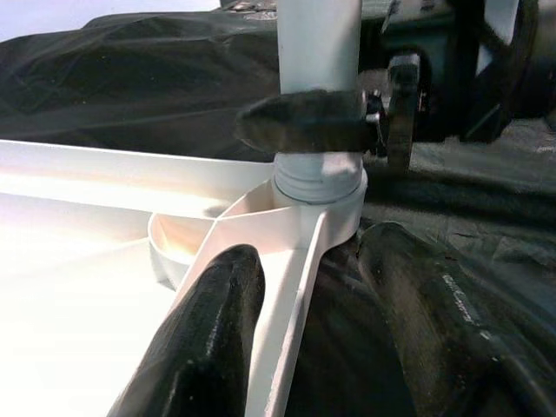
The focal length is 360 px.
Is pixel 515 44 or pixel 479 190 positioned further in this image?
pixel 479 190

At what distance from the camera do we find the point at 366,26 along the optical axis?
0.153 meters

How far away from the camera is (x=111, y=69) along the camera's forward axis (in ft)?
1.268

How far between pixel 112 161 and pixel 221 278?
19.4 cm

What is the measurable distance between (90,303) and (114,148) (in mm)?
161

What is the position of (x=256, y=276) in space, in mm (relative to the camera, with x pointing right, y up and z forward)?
(-6, -17, 88)

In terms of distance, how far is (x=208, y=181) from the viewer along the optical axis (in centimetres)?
22.5

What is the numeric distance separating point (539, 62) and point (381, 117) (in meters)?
0.056

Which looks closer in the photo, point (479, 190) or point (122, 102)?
point (479, 190)

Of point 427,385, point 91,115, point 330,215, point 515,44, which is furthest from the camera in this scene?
point 91,115

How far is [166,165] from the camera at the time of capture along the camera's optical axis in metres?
0.229

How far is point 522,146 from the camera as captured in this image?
258mm

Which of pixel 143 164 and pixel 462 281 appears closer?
pixel 462 281

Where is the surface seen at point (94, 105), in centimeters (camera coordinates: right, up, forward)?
(-18.5, 10.4, 35.0)

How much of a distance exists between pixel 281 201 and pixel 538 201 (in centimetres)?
16.3

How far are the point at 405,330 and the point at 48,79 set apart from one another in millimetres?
453

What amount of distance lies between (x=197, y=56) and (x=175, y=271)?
0.294 m

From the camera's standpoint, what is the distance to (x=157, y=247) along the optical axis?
0.179 meters

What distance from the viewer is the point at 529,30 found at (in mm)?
122

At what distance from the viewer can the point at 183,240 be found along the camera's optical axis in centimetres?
19.0

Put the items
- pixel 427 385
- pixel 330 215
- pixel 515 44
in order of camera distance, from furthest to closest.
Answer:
1. pixel 330 215
2. pixel 515 44
3. pixel 427 385

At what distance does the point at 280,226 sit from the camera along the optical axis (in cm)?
18.2

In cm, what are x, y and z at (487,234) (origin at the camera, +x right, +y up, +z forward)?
(12.1, -1.4, 20.5)
